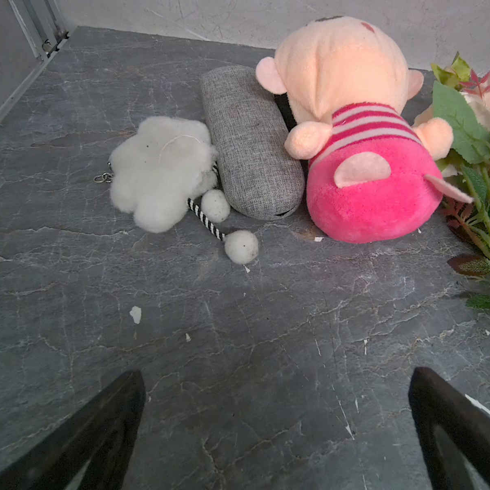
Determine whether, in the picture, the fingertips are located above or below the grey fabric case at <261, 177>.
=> In the picture, the fingertips are below the grey fabric case at <261, 177>.
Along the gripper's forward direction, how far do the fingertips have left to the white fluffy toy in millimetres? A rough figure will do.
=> Along where the gripper points, the separation between its tips and the white fluffy toy is 118 millimeters.
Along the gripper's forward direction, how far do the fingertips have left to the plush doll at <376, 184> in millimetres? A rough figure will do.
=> Along where the gripper points, the separation between its tips and the plush doll at <376, 184> is 91 millimeters.
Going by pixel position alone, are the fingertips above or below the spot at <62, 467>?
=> The fingertips appear above the spot at <62, 467> in the photo.
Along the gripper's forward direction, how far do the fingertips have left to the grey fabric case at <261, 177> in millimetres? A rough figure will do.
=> Along where the gripper points, the separation between its tips and the grey fabric case is 125 millimeters.
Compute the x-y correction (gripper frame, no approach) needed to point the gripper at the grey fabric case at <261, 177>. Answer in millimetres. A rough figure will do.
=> The sideways and vertical offset from the gripper's axis to the grey fabric case at <261, 177> is 10 millimeters to the left and 35 millimeters up.
